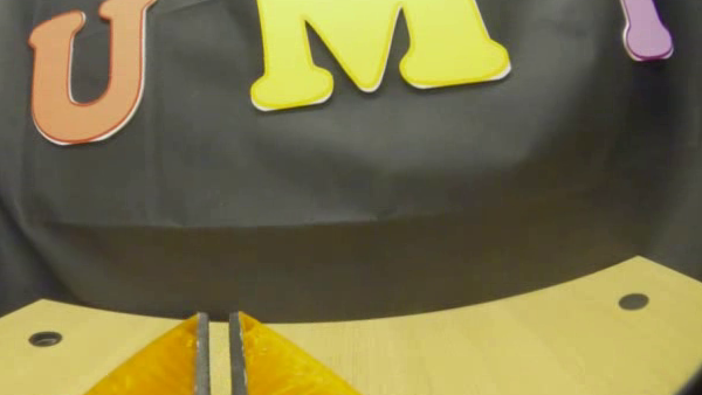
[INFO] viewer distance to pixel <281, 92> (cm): 49.1
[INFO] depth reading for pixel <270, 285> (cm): 50.6
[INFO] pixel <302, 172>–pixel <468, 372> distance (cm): 36.3
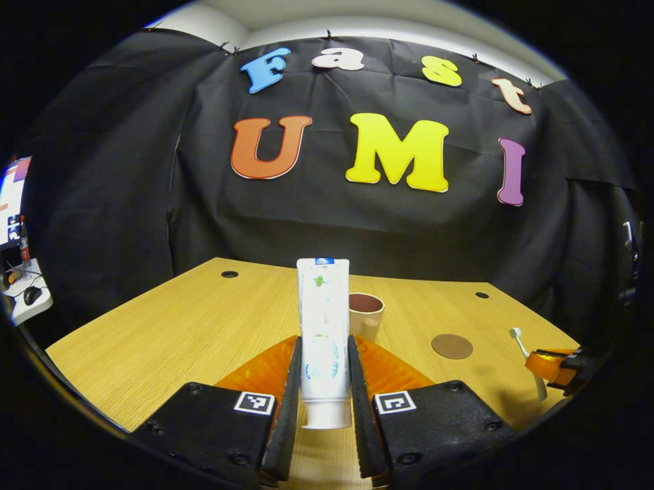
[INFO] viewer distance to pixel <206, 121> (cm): 58.5
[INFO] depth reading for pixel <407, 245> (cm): 67.6
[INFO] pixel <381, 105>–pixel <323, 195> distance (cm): 42.7
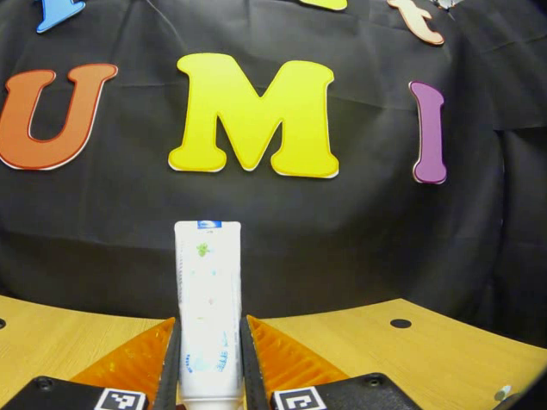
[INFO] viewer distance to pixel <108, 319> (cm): 41.8
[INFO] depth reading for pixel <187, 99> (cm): 48.3
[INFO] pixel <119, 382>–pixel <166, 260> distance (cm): 42.9
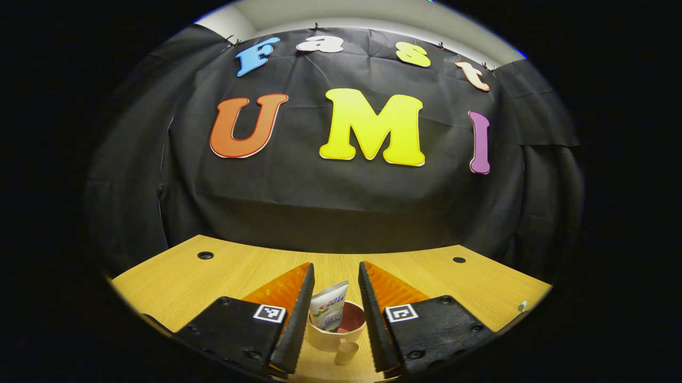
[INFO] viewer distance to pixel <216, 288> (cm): 23.7
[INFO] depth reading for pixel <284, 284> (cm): 9.4
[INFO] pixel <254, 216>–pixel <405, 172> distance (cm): 50.2
